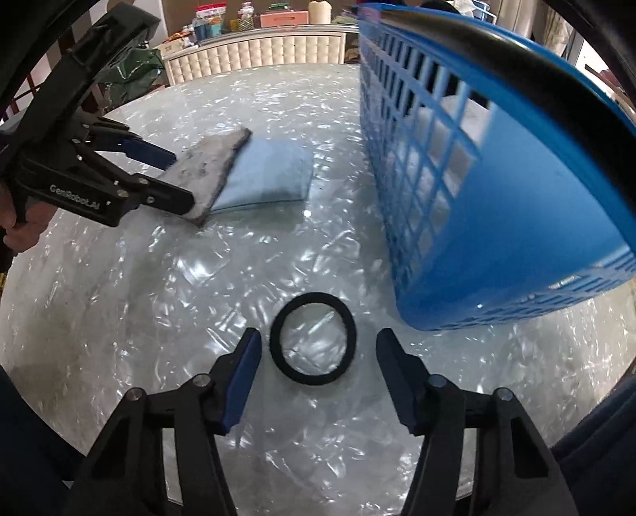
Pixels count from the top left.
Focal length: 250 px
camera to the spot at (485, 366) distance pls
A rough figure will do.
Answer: Around 11 cm
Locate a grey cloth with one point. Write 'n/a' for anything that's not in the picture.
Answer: (210, 162)
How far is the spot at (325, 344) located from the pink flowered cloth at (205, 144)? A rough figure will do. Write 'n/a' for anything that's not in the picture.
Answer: n/a
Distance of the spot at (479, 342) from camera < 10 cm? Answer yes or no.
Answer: No
